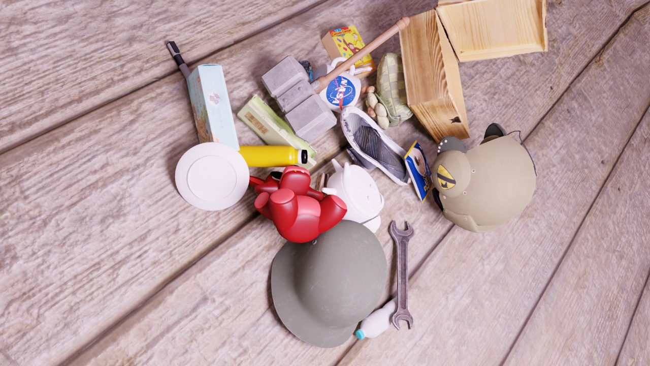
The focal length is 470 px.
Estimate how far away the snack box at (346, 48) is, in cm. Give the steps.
Edges: (335, 29), (363, 78)
True size ≈ 14.2 cm
Apparent size = √((363 − 335)² + (78 − 29)²) = 56 px
Distance from the camera = focal length × true size / apparent size = 470 × 14.2 / 56 = 119.2 cm
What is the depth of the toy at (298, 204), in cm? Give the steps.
Edges: (250, 176), (313, 240)
True size ≈ 17.4 cm
Apparent size = √((313 − 250)² + (240 − 176)²) = 90 px
Distance from the camera = focal length × true size / apparent size = 470 × 17.4 / 90 = 90.9 cm
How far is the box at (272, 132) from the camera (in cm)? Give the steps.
Edges: (245, 104), (311, 167)
True size ≈ 19.4 cm
Apparent size = √((311 − 245)² + (167 − 104)²) = 91 px
Distance from the camera = focal length × true size / apparent size = 470 × 19.4 / 91 = 100.2 cm
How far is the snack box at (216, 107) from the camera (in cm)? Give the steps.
Edges: (202, 64), (219, 143)
True size ≈ 15.6 cm
Apparent size = √((219 − 202)² + (143 − 64)²) = 81 px
Distance from the camera = focal length × true size / apparent size = 470 × 15.6 / 81 = 90.5 cm
